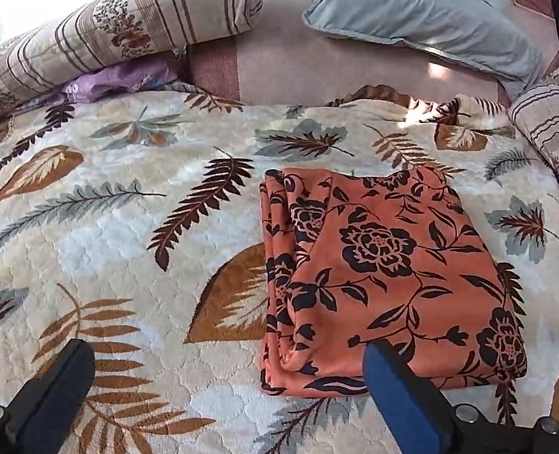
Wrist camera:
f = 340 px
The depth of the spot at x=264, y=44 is 60.7 cm.
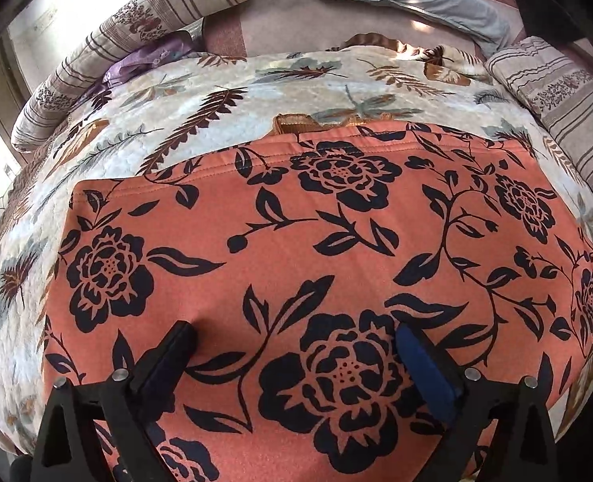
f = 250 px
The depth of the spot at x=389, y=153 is 17.5 cm.
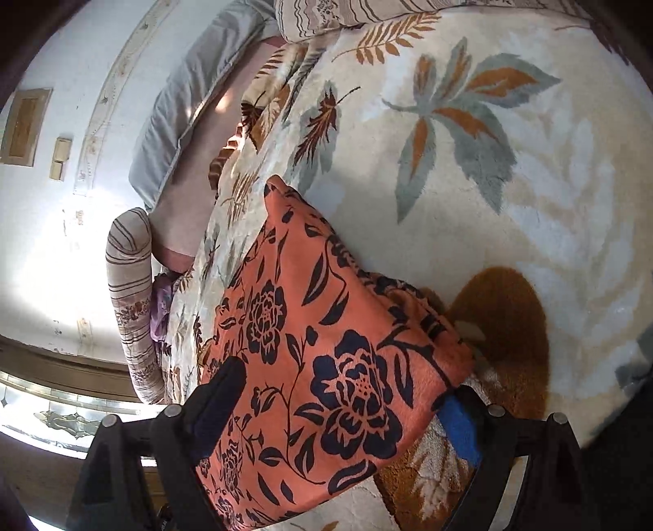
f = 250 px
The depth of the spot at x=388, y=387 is 10.1 cm.
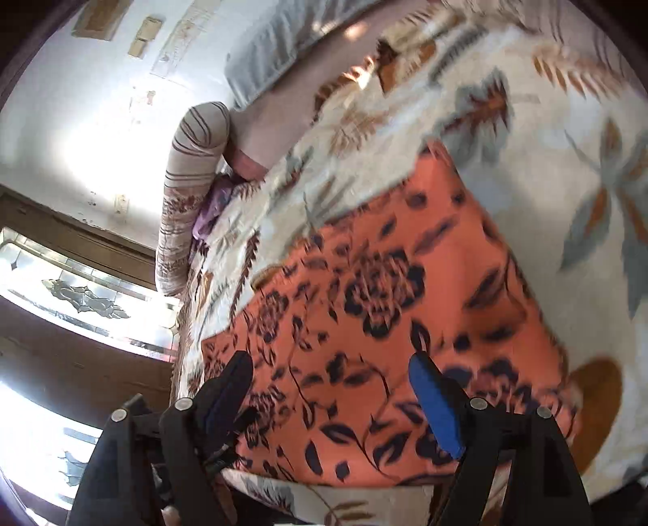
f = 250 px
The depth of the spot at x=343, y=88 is 40.8 cm.
